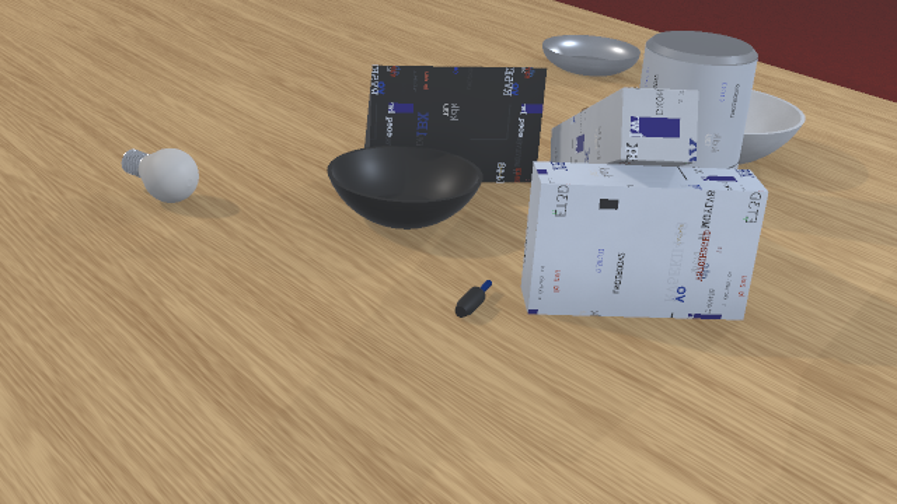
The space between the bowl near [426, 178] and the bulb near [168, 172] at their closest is 8.4 centimeters.
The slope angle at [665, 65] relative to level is 90 degrees.
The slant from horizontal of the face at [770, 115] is 57 degrees.
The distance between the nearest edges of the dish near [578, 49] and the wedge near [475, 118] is 24.2 centimeters.
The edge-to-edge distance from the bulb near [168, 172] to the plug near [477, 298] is 20.8 centimeters.
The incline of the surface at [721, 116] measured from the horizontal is 90 degrees.
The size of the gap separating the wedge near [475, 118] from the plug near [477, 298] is 16.5 centimeters.
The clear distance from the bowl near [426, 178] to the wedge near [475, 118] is 0.6 centimeters.
